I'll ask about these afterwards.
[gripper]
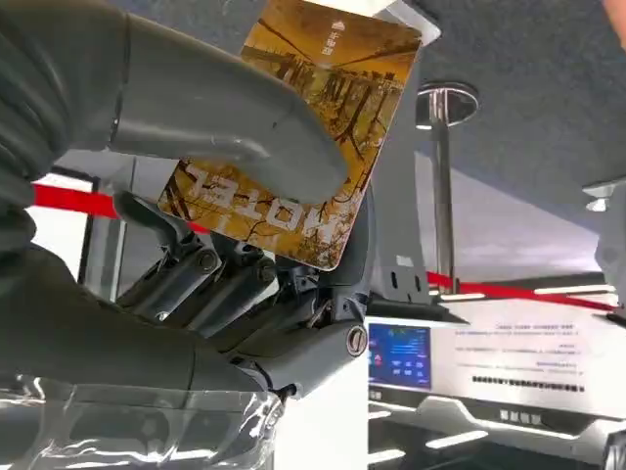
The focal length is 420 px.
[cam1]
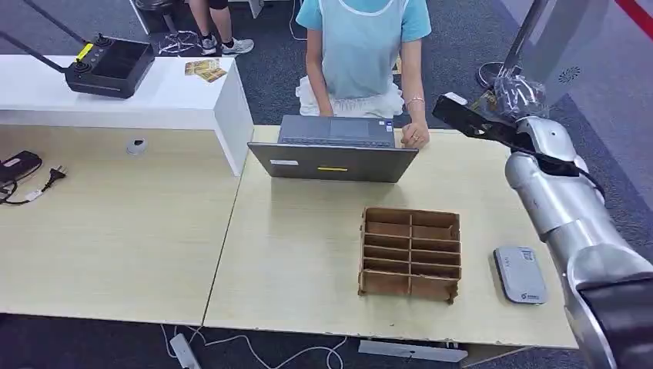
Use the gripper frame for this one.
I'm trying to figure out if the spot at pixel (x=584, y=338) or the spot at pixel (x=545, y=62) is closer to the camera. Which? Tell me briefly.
The spot at pixel (x=545, y=62) sits closer.
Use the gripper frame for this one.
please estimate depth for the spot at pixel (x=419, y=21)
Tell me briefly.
Close to 4.6 ft.
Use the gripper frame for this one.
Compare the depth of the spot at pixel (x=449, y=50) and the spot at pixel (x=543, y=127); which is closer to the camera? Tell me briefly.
Should be the spot at pixel (x=449, y=50).
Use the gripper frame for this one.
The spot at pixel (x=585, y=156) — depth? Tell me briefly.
Its depth is about 7.9 ft.
